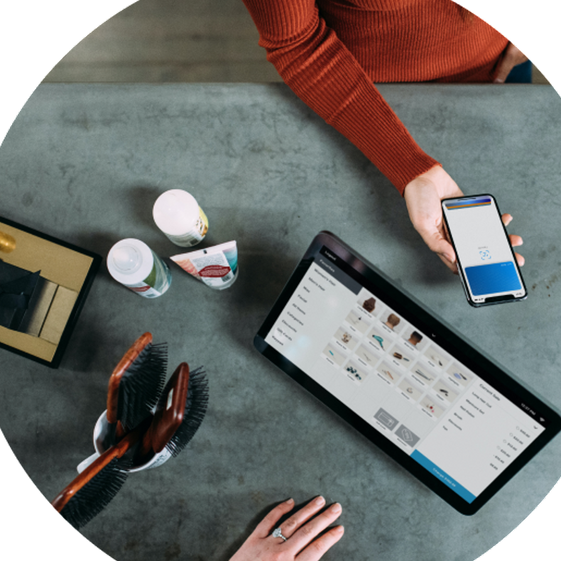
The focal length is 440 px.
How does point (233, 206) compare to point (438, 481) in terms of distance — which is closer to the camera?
point (438, 481)

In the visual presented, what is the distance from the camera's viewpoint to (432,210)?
822mm

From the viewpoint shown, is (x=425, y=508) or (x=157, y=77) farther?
(x=157, y=77)

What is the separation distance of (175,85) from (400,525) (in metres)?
0.98

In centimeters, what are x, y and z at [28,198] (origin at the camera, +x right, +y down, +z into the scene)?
(-52, -17, 93)

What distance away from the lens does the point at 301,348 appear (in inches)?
30.4

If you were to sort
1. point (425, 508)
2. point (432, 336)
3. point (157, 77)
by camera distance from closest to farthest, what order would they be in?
point (432, 336)
point (425, 508)
point (157, 77)

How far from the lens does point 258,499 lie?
0.83 m

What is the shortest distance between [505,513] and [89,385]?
824mm

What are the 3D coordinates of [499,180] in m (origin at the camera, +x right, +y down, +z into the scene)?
(0.44, -0.20, 0.88)

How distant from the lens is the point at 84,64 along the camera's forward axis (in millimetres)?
1586

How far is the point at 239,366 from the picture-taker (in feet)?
2.81

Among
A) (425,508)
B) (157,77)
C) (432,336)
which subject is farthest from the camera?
(157,77)

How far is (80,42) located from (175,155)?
1.04m

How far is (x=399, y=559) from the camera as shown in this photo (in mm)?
808

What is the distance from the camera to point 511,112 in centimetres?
90

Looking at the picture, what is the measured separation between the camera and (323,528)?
2.68 ft

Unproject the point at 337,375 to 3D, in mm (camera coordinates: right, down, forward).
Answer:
(99, 165, 764)

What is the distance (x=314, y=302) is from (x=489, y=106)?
0.57 meters

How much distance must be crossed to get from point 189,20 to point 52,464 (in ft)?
4.79

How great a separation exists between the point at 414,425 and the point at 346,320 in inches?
8.4

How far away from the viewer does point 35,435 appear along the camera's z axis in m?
0.87

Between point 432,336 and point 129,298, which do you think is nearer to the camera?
point 432,336
